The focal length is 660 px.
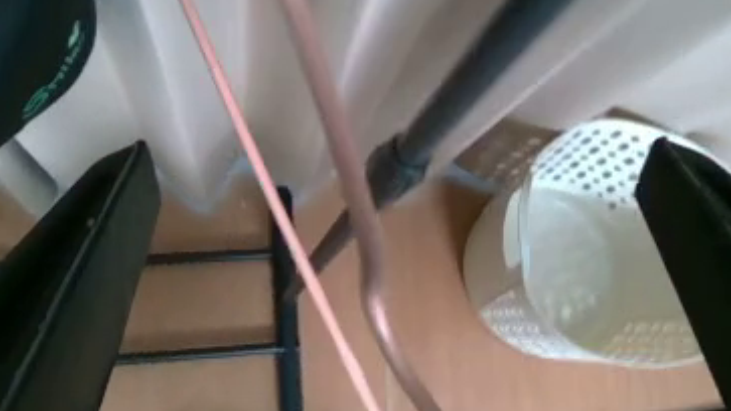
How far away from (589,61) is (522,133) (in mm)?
262

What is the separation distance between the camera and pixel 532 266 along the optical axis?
1.28 m

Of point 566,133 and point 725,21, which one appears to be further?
point 566,133

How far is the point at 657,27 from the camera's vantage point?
0.74 metres

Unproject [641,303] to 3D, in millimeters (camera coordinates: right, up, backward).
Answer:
(508, -180, -1225)

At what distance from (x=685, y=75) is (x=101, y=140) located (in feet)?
2.67

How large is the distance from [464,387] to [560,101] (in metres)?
0.57

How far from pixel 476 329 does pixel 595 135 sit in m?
0.42

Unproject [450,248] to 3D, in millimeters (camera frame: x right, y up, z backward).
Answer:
(163, -84, -1291)

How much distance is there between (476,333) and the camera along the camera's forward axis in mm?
1254

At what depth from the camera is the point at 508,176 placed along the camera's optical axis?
126.2cm

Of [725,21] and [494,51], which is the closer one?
[494,51]

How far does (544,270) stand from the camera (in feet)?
4.22

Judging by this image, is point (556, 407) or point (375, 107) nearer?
point (375, 107)

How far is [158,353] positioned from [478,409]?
22.89 inches

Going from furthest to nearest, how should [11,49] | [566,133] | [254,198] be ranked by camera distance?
[254,198], [566,133], [11,49]

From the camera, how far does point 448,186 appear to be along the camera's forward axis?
1.33 meters

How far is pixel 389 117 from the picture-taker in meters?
1.03

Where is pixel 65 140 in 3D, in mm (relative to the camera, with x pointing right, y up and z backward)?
(-392, 86, -848)

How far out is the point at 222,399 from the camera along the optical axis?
1.13 m

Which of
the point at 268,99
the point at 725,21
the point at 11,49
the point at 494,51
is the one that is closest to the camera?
the point at 494,51

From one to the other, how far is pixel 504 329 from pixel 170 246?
0.61 meters

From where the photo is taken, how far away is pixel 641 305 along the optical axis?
1.22m
